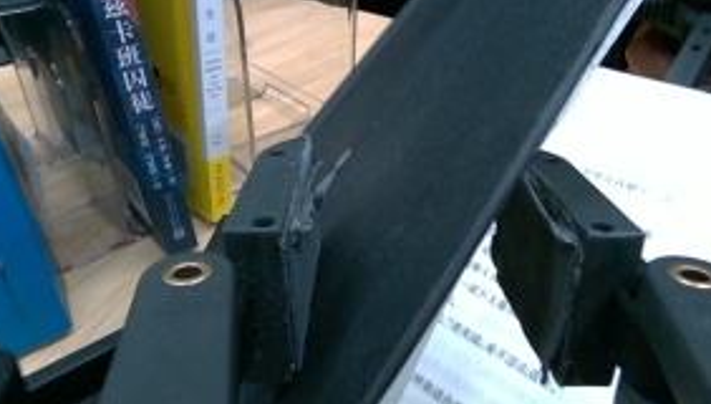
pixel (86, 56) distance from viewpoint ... 23 cm
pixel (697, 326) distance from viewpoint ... 6 cm
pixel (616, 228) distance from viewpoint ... 7 cm
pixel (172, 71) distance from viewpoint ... 27 cm
